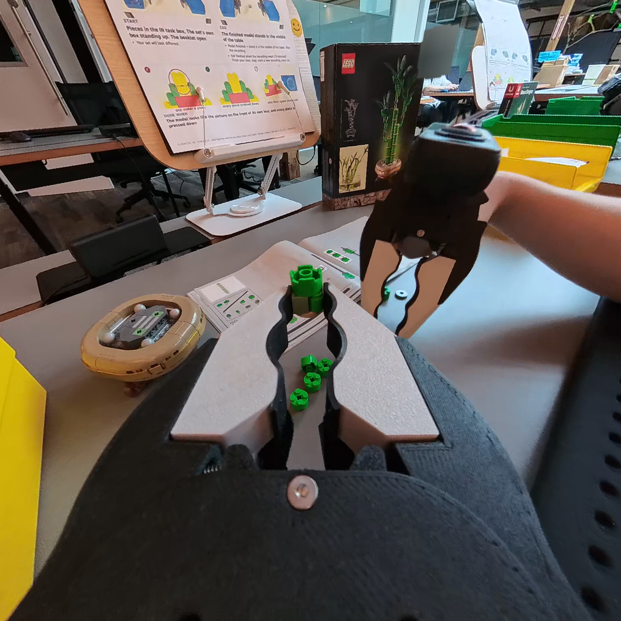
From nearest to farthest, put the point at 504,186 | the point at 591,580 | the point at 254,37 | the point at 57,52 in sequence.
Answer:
1. the point at 591,580
2. the point at 504,186
3. the point at 254,37
4. the point at 57,52

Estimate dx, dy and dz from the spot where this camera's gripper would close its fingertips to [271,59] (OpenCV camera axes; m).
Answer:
(-0.066, -0.415, 0.293)

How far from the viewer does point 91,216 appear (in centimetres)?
260.8

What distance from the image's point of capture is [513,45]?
1126 mm

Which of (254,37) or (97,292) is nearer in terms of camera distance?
(97,292)

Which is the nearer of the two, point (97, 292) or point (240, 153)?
point (97, 292)

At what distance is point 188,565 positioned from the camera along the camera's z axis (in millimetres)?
42

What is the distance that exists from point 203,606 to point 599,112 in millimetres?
1737

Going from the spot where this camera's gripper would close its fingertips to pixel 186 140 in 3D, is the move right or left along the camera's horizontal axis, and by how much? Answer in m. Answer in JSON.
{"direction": "left", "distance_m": 0.183}

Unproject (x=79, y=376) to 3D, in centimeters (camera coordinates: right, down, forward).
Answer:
(-23.2, 6.6, 26.2)

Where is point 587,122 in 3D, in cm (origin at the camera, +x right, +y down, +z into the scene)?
(73.1, -49.6, 68.8)

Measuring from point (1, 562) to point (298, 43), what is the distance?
0.715 m

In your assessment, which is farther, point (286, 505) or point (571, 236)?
point (571, 236)

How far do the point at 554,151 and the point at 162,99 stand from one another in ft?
2.475

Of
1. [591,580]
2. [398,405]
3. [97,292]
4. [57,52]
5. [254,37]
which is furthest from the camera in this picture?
[57,52]

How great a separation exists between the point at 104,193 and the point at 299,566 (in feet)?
13.940

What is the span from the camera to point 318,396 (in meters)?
0.238

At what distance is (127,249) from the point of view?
0.416 m

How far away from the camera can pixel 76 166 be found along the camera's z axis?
1.241 m

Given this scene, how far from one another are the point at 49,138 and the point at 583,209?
2.121 metres

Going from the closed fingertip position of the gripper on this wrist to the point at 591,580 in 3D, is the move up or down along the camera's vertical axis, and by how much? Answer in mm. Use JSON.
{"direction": "down", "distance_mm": 148}

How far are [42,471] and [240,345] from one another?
235 mm

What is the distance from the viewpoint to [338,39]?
4309mm

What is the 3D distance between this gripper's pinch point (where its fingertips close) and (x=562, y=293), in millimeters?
375

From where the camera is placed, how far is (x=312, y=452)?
202 millimetres

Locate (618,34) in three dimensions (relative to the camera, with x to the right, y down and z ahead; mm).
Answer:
(5484, -4919, 4643)

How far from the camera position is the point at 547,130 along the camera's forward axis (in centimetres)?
63.8
